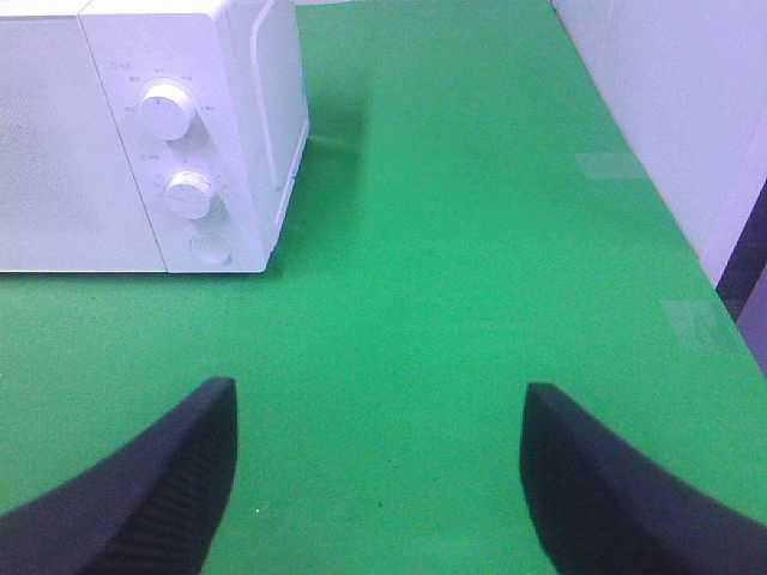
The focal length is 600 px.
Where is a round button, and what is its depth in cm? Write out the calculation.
Pixel: (165, 107)
Endpoints: (155, 135), (178, 87)
Span in pixels = sqrt((178 - 155)**2 + (135 - 87)**2) = 53 px
True span ~ 3.9 cm
Depth = focal length * true span / span in pixels = 600 * 3.9 / 53 = 44.2 cm
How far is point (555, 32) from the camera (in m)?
0.972
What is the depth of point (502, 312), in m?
0.521
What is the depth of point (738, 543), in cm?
7.1
